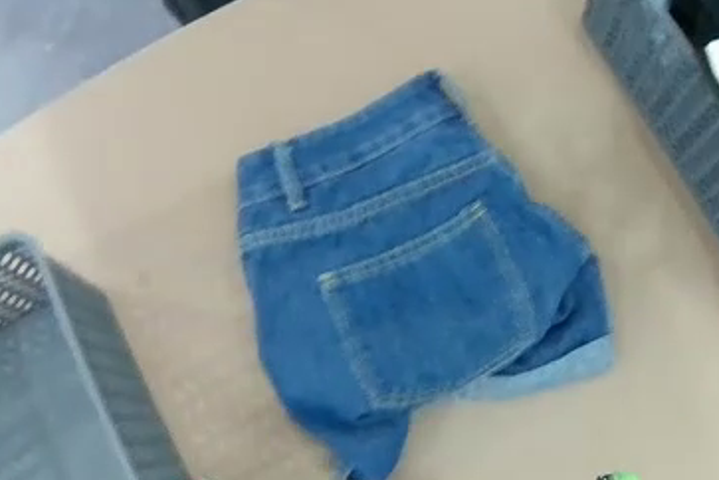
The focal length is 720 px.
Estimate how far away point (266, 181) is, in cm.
52.6
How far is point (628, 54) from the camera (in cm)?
52.3
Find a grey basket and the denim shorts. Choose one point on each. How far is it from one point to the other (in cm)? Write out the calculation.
Grey basket: pixel (702, 135), depth ≈ 48.0 cm
Denim shorts: pixel (412, 280), depth ≈ 50.2 cm
Gap across the image ≈ 23.4 cm
Depth gap = 50.2 - 48.0 = 2.2 cm
Straight-line distance = √(gap across the image² + depth gap²) = √(23.4² + 2.2²) = 23.5 cm
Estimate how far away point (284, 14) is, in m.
0.585
